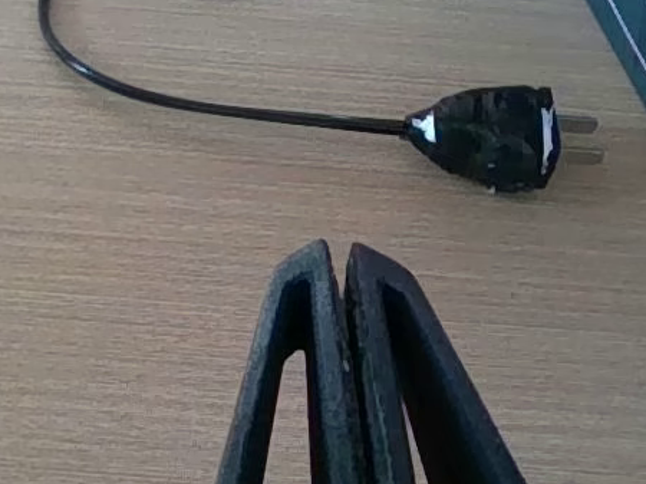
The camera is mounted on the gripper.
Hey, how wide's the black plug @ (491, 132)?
3.0cm
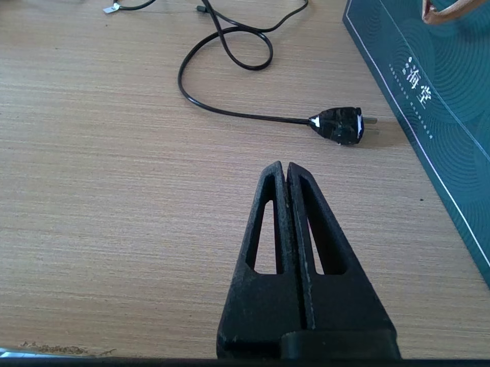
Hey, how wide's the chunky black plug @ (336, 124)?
2.8cm
